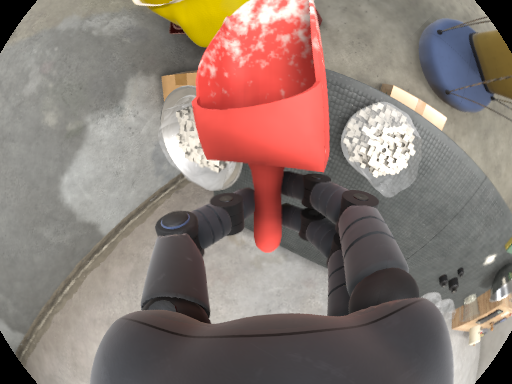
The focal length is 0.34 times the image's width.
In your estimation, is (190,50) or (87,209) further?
(190,50)

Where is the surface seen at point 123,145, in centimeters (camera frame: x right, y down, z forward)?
(-57.5, -20.2, 59.1)

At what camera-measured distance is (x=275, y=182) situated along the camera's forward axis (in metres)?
0.125

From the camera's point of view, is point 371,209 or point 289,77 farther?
point 289,77

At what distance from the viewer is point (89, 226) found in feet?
1.757

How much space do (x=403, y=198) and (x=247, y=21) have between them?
55.2 centimetres

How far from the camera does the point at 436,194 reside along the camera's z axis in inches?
12.39

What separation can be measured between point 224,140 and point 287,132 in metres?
0.037

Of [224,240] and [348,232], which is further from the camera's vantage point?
[224,240]

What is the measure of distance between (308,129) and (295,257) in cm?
80.3

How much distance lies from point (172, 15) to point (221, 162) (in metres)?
0.448

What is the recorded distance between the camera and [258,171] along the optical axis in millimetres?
121

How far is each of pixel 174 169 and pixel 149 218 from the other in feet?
1.099

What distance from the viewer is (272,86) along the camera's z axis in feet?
0.408

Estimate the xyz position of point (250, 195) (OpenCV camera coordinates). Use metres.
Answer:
(-0.004, 0.003, 0.139)

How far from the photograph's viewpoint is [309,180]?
118 mm

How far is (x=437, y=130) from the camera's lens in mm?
241

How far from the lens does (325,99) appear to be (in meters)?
0.085

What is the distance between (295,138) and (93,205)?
2.854ft

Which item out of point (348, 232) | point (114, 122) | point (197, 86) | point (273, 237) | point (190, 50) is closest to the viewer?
point (348, 232)

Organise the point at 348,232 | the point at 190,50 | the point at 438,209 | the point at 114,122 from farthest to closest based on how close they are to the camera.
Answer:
the point at 190,50 → the point at 114,122 → the point at 438,209 → the point at 348,232

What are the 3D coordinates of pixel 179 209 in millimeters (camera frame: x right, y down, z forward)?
(-414, 95, 884)

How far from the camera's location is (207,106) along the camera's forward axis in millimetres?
116
